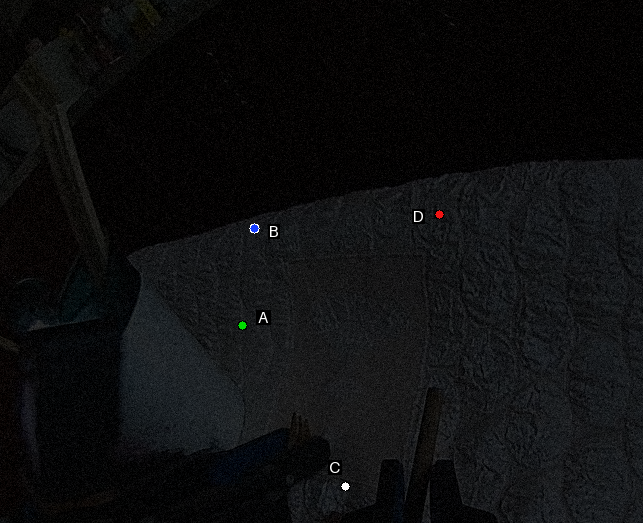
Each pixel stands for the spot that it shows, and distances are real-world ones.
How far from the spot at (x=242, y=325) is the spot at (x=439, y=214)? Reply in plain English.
About 16.2 centimeters.
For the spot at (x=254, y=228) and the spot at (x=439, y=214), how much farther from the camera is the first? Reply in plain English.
The gap is 9.2 centimeters.
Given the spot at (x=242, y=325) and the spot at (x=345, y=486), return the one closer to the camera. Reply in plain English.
That would be the spot at (x=345, y=486).
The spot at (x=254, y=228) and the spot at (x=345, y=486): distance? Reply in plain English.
Just about 19.7 centimeters.
